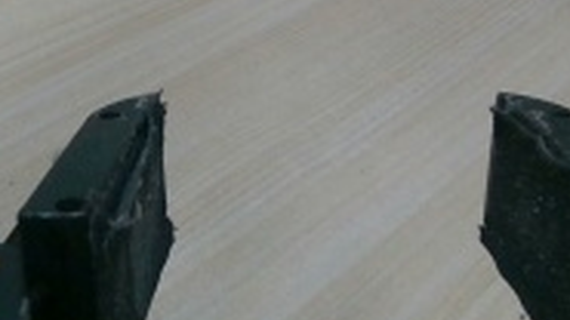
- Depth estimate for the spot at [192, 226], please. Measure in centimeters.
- 18.4 cm.
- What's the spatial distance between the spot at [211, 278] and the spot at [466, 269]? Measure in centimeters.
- 7.2 cm.
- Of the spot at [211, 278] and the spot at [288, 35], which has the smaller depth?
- The spot at [211, 278].
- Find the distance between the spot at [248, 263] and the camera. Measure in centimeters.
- 18.1 cm.
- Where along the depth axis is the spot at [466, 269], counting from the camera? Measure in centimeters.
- 19.2 cm.
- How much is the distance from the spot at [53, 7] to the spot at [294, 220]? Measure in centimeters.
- 10.7 cm.
